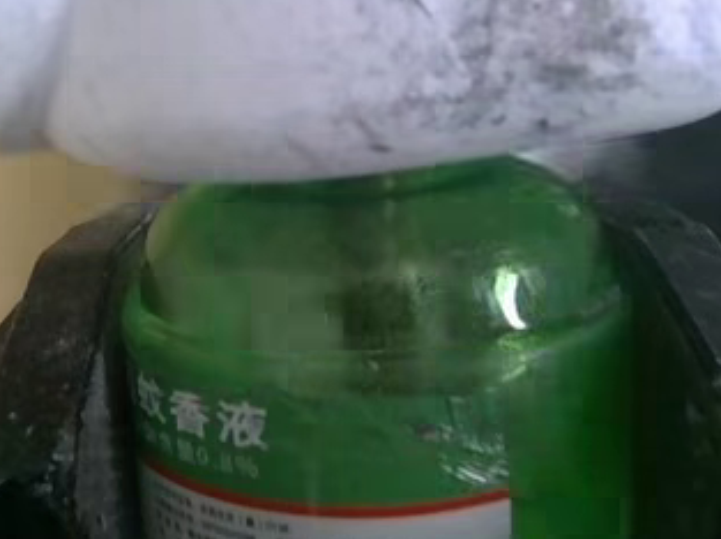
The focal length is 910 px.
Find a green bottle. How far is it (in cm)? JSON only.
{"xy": [383, 362], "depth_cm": 6.2}
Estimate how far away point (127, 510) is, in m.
0.071
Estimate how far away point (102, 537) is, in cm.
6.5
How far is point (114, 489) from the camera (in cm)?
6.8
